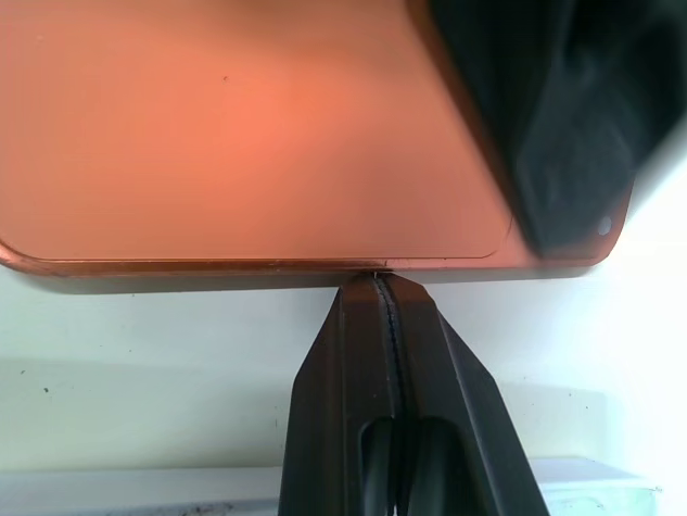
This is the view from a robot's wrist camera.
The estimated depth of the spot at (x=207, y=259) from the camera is 8.2 cm.
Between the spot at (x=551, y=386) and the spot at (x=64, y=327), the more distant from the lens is the spot at (x=551, y=386).
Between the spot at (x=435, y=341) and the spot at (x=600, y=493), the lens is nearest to the spot at (x=435, y=341).
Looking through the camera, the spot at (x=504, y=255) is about 10.7 cm away.
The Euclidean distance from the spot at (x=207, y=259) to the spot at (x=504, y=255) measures 7.1 cm.
